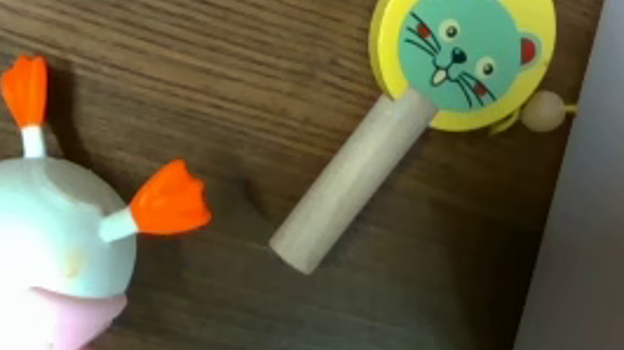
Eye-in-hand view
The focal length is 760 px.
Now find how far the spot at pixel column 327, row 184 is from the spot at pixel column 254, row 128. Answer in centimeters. Somewhere around 2.6 centimeters.
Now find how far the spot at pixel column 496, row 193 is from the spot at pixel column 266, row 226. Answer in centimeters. Somewhere around 7.0 centimeters.
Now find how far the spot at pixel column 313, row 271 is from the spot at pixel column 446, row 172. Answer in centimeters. Somewhere around 4.9 centimeters.
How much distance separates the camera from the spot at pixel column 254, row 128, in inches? It's 8.4 inches away.
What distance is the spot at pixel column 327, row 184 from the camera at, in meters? Maybe 0.212 meters.
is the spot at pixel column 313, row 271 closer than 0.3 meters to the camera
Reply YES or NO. YES
